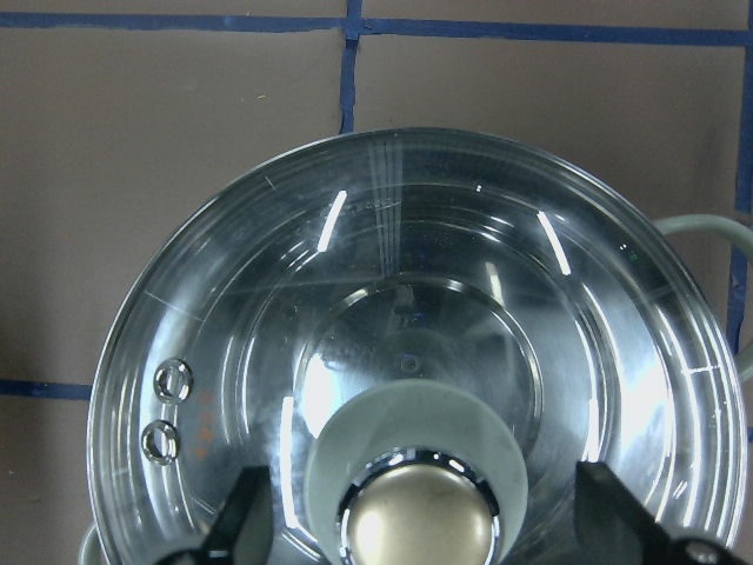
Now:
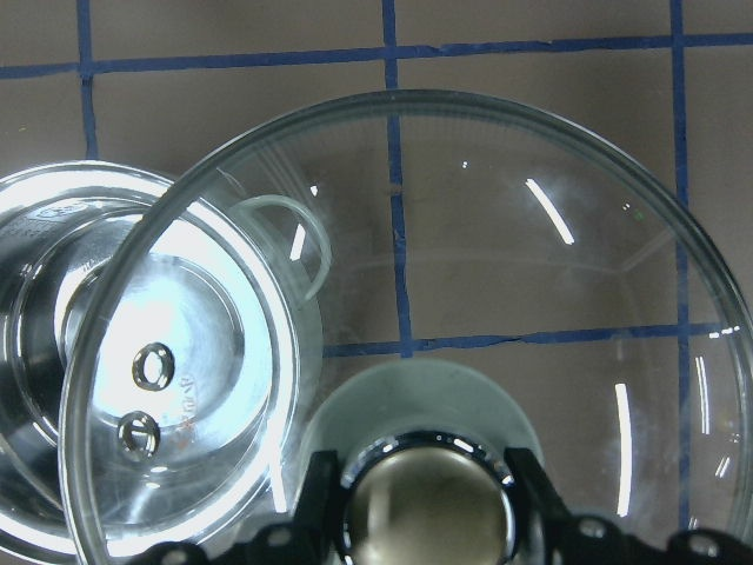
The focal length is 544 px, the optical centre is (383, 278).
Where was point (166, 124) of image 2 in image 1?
[445, 106]
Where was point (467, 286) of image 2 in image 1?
out of view
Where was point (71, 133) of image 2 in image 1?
[323, 107]
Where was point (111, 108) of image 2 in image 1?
[377, 80]
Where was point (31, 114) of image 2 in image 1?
[275, 79]
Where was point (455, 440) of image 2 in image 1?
moved
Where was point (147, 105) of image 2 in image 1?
[424, 80]
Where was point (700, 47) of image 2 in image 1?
out of view
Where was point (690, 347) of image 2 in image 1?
out of view
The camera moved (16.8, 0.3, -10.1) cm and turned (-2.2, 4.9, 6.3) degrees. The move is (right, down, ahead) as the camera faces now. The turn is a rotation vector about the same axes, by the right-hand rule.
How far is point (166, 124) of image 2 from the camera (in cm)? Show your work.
Match in image 1: (445, 106)
Lens distortion: small
Corrected for the turn = (445, 106) rotated by (2.2, -4.9, -6.3) degrees = (378, 80)
Parallax in x = 378 - 166 = 212 px
Pixels from centre = 378 - 383 = -5 px
Depth = (focal length × move right - pixels from centre × move ahead) / parallax = (544 × 16.8 - (-5) × (-10.1)) / 212 = (9139.2 - 50.5) / 212 = 9088.7 / 212 = 42.9 cm
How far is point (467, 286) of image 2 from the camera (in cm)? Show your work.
Match in image 1: out of view, so can't triangulate
Estimated depth ≈ 44.3 cm
